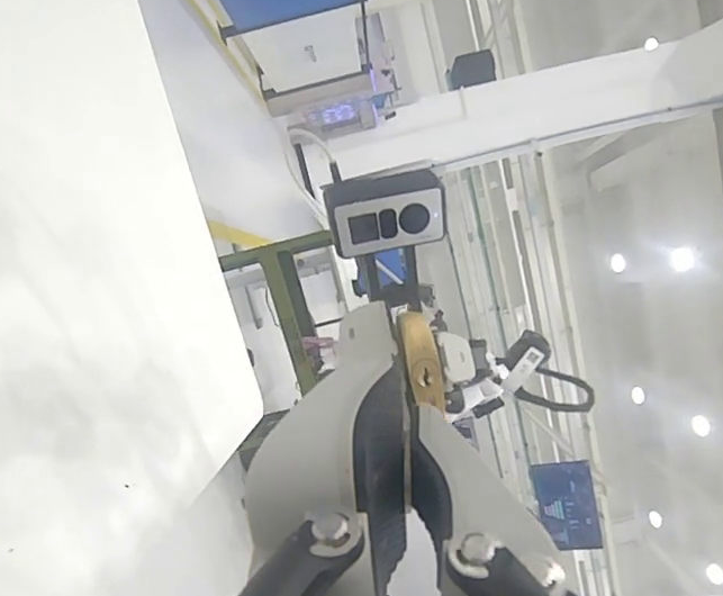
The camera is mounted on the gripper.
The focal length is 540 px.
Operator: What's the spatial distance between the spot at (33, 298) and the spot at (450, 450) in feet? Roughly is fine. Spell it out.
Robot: one foot
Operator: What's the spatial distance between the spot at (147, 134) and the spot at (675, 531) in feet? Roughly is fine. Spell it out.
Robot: eighteen feet
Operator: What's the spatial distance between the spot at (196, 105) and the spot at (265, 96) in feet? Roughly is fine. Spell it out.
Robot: seven feet
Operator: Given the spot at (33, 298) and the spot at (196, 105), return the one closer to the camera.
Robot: the spot at (33, 298)
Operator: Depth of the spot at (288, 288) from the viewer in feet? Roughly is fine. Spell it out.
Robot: six feet
